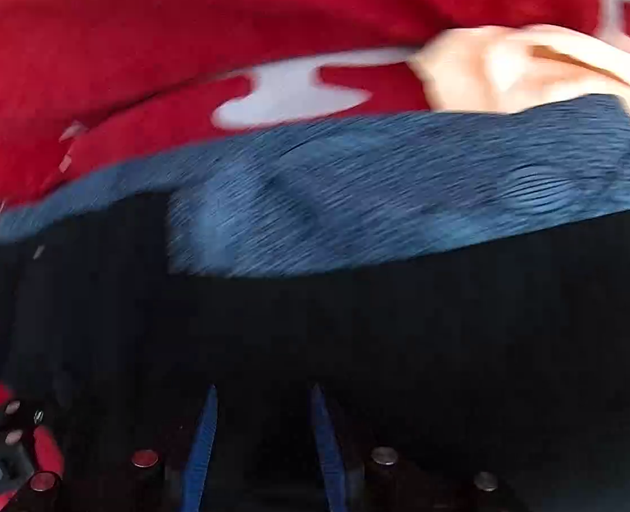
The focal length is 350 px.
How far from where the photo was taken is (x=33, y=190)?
31.3cm

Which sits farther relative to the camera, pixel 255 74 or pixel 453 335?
pixel 255 74

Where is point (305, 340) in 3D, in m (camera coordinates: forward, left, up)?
(0.117, 0.003, -0.029)

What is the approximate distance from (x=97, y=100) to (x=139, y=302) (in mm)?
201

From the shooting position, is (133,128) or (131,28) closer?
(131,28)

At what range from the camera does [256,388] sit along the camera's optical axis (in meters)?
0.12

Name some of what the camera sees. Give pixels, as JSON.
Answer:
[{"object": "cream garment", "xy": [525, 66]}]

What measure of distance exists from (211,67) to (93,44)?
92 mm

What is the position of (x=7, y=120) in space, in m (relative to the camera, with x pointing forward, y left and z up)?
(0.237, 0.308, 0.160)

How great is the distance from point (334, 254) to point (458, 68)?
0.437 ft

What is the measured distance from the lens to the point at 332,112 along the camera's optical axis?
7.69 inches

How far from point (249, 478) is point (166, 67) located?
252 mm

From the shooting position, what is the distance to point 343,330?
0.375 feet

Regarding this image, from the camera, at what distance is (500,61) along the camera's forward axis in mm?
146

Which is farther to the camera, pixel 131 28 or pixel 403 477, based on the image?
pixel 131 28

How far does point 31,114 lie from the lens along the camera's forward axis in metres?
0.23

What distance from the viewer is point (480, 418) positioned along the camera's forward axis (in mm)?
92

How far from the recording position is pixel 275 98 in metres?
0.21
